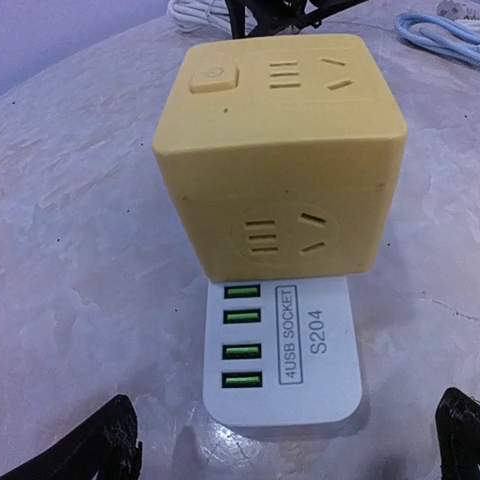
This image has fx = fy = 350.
How much should the claw move across and up or down to aim at the white power strip?
left 0.0 cm / up 0.7 cm
Along the approach direction, how far is the white power strip past the fingertips?
1.3 cm
How deep is the yellow plug relative to the fingertips, in the gripper's pointing direction?
1.1 cm
Compute the up-down displacement of the yellow plug from the gripper's pointing axis in the tool frame.
up 7.4 cm
